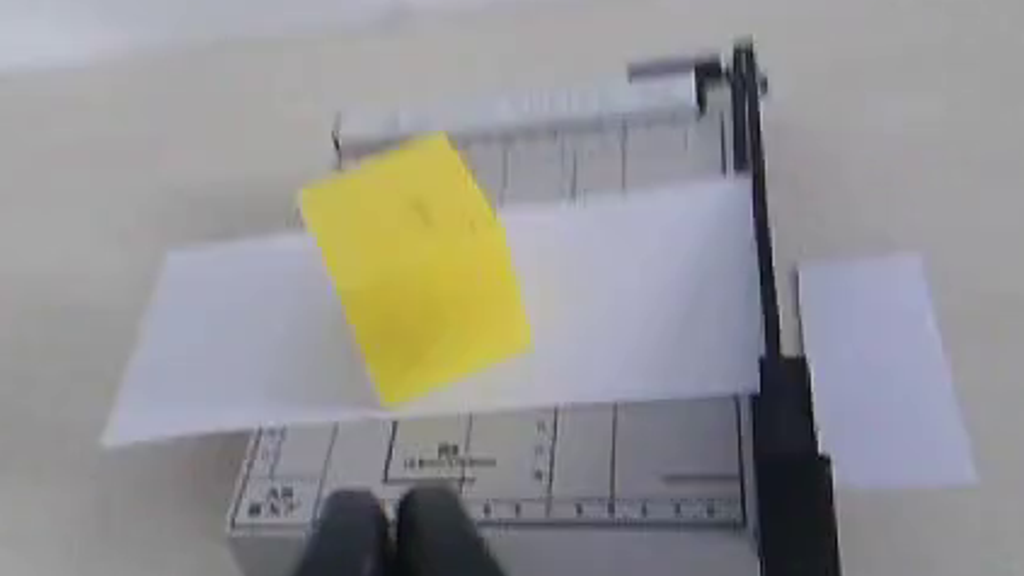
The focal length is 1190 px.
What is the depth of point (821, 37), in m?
0.576
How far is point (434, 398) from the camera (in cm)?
42.5
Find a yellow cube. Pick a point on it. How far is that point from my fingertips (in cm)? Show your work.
Where the fingertips would meet: at (390, 571), depth ≈ 12.0 cm
Yellow cube: at (407, 231), depth ≈ 40.0 cm
Ahead = object depth - fingertip depth = 40.0 - 12.0 = 28.0 cm
Right of the fingertips ≈ 0.5 cm
Down from the fingertips ≈ -4.0 cm
Total distance = √(ahead² + right² + down²) = √(28.0² + 0.5² + (-4.0)²) = 28.3 cm
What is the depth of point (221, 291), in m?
0.504
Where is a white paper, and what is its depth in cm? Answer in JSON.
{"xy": [887, 407], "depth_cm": 41.7}
